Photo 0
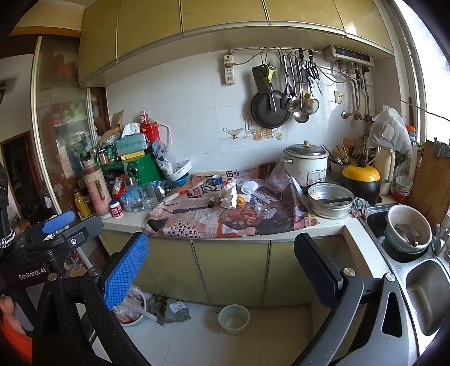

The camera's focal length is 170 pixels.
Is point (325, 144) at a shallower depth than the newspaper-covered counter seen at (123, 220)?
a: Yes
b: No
b: No
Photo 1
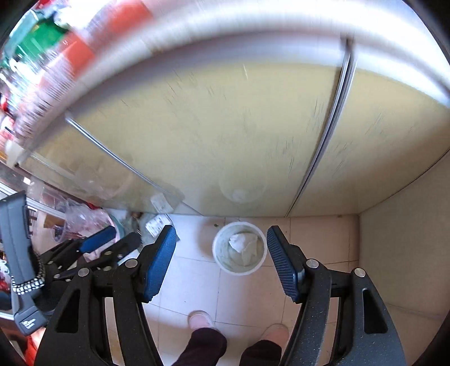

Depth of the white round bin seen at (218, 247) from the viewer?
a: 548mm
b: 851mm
a: 548mm
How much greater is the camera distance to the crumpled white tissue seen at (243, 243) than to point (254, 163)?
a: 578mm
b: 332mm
b: 332mm
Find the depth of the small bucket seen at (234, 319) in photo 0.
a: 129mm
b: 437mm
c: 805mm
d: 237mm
c: 805mm
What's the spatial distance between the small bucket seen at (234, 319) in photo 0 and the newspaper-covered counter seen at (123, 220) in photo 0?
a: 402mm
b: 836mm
b: 836mm
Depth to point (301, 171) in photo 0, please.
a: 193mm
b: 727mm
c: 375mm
b: 727mm
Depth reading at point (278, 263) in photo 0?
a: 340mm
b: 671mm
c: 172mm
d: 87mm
b: 671mm
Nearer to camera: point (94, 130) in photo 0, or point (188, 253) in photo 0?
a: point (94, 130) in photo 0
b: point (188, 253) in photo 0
b: point (188, 253) in photo 0
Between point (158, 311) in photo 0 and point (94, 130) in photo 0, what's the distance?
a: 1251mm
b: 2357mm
a: 1251mm
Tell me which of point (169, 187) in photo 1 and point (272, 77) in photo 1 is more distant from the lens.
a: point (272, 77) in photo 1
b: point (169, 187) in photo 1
b: point (169, 187) in photo 1
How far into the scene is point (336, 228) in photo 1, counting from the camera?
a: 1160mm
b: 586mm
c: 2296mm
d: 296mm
b: 586mm
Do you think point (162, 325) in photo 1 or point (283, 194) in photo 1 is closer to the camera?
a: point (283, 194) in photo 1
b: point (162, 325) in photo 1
a: point (283, 194) in photo 1
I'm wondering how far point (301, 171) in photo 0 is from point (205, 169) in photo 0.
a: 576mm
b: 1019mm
a: 576mm
